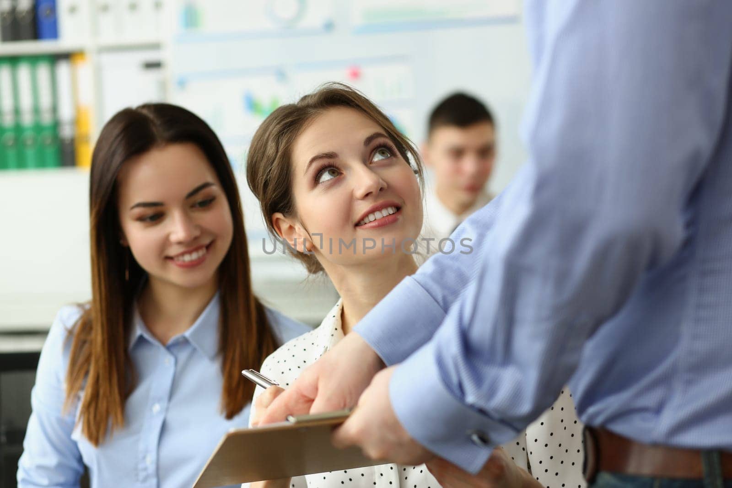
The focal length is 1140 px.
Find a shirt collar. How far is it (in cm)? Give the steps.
Pixel: (193, 334)
Edge pixels: (130, 332), (218, 329)
Apparent size = sqrt((218 - 130)**2 + (332 - 329)**2) = 88 px
True size ~ 12.2 cm
Depth = focal length * true size / apparent size = 1140 * 12.2 / 88 = 158.0 cm
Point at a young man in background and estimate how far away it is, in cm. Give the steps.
Pixel: (457, 164)
Edge pixels: (436, 251), (468, 96)
Apparent size = sqrt((468 - 436)**2 + (251 - 96)**2) = 158 px
True size ~ 35.0 cm
Depth = focal length * true size / apparent size = 1140 * 35.0 / 158 = 252.5 cm
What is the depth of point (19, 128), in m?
2.81
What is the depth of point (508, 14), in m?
2.63
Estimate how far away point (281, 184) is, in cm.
135.8
